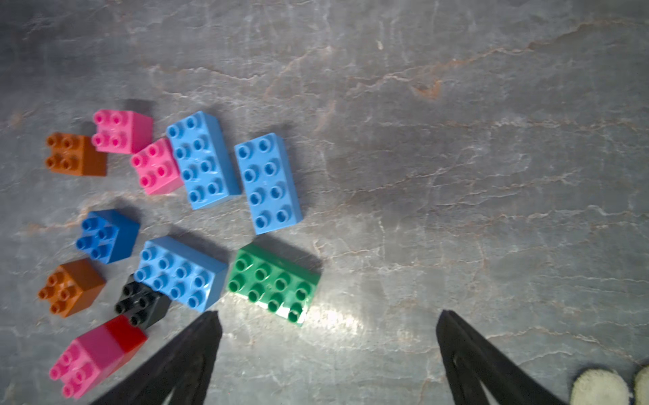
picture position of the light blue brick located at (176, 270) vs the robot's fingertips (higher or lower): higher
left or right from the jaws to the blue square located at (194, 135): left
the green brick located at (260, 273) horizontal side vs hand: left
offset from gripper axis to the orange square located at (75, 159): left: 20.9 centimeters / up: 3.0 centimeters
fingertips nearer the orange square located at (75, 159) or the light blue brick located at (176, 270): the light blue brick
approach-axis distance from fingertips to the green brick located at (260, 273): 6.2 centimeters
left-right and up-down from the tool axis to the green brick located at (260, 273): left: 4.9 centimeters / down: 3.3 centimeters
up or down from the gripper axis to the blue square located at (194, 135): up
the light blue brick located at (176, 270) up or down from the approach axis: down
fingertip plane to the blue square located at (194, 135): 10.9 centimeters
